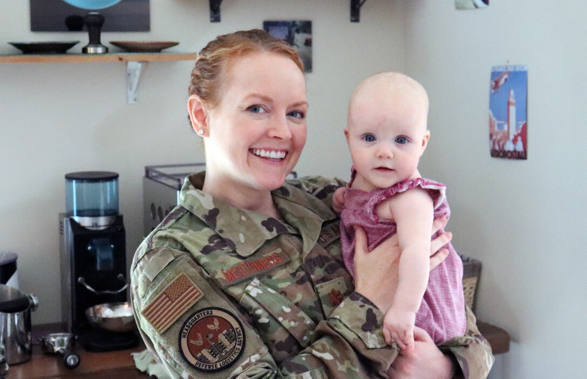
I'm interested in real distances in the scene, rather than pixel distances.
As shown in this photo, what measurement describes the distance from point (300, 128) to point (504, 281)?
1.38 metres

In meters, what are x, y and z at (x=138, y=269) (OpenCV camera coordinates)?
(-0.30, 0.15, 1.44)

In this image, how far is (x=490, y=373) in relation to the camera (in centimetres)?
271

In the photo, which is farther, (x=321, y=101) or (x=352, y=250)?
(x=321, y=101)

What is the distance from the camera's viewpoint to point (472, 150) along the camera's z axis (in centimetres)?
277

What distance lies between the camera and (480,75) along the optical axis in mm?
2699

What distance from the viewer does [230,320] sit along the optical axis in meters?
1.37

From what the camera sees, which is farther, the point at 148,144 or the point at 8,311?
the point at 148,144

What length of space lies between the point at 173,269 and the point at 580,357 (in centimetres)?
151

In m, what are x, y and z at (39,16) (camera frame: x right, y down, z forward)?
(-0.93, -0.63, 2.74)

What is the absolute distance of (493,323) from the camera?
2.69m

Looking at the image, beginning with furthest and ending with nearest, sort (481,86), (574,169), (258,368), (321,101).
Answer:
(321,101) → (481,86) → (574,169) → (258,368)

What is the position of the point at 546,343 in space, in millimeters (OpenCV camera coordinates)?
(838, 510, 2469)

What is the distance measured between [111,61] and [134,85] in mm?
234

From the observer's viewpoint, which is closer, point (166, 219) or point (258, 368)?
point (258, 368)

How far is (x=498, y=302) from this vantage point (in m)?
2.66

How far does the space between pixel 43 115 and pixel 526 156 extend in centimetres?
175

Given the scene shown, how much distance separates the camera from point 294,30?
3.10 meters

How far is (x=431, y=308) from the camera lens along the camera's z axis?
1.56 meters

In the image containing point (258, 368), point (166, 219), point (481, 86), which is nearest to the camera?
point (258, 368)

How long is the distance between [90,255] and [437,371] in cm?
149

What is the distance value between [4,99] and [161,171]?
0.63m

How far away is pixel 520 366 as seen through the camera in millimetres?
2600
